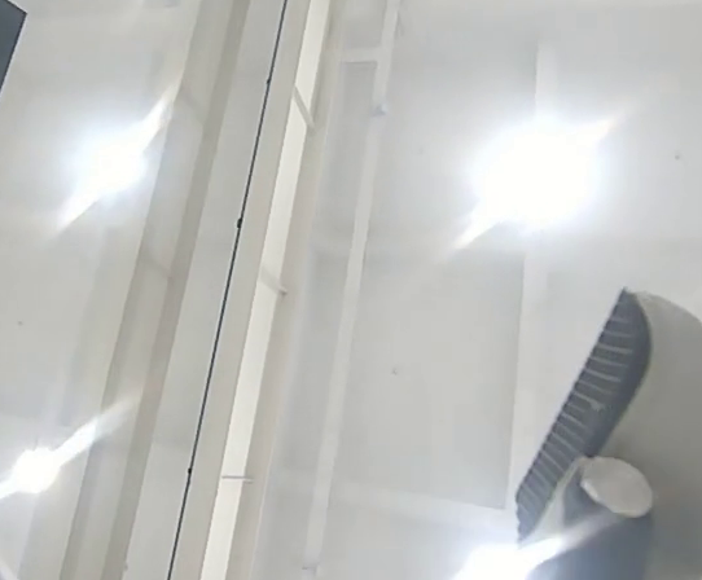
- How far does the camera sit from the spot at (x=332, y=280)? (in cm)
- Depth: 383.5cm.
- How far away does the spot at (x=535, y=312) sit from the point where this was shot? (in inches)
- Depth: 137.8in.
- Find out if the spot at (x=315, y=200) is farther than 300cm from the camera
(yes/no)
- yes
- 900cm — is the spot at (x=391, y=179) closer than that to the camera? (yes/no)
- yes
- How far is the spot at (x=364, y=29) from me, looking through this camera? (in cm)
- I'd estimate 395.5cm.
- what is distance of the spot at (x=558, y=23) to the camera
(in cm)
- Depth: 364.4cm.
